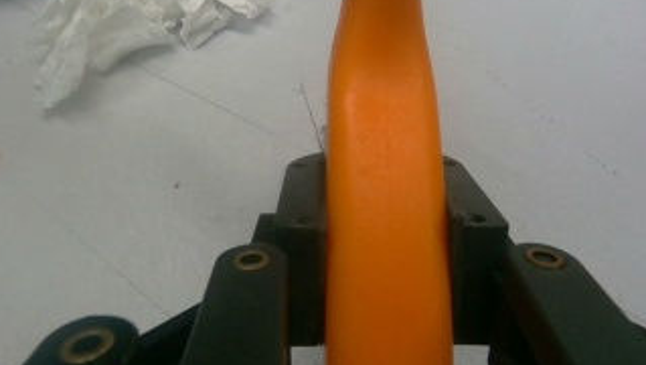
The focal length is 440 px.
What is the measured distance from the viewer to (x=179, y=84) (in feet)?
0.817

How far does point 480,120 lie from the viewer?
205 mm

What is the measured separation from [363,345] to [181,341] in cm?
2.9

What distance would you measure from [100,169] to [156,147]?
3.0 cm

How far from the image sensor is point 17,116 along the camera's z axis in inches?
10.01

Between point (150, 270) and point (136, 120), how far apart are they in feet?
0.298

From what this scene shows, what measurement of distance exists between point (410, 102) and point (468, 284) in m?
0.037

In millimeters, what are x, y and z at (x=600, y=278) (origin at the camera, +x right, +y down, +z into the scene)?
(102, 35, 160)

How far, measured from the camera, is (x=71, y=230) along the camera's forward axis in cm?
20.6

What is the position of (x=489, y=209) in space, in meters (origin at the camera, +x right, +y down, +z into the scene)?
(0.031, 0.005, 0.081)

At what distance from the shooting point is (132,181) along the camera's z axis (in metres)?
0.216

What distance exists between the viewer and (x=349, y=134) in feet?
0.287

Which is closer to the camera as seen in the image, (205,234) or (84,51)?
(205,234)

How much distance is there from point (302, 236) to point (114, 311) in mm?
139

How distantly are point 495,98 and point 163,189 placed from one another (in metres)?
0.166

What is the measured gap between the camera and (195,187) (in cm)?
20.9

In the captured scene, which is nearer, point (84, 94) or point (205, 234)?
point (205, 234)

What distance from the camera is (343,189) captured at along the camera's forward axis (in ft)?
0.276

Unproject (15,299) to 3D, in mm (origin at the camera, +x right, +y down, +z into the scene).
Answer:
(-132, 50, 192)

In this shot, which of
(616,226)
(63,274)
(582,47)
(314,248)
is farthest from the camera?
(582,47)

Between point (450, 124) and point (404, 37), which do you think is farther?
point (450, 124)

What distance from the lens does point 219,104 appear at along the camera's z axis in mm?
236

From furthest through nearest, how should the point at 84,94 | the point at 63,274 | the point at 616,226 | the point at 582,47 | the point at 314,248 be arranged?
the point at 84,94 → the point at 582,47 → the point at 63,274 → the point at 616,226 → the point at 314,248
